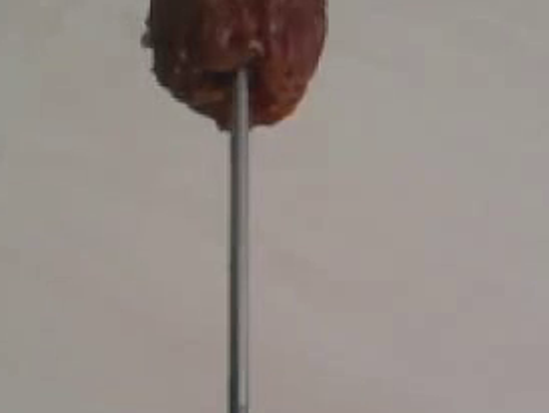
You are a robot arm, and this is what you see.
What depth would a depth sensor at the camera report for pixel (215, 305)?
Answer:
10 inches
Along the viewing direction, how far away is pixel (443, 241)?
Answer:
10 inches
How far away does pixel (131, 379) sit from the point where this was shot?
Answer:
10 inches
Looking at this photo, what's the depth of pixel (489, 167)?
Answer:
10 inches
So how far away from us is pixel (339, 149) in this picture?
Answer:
10 inches
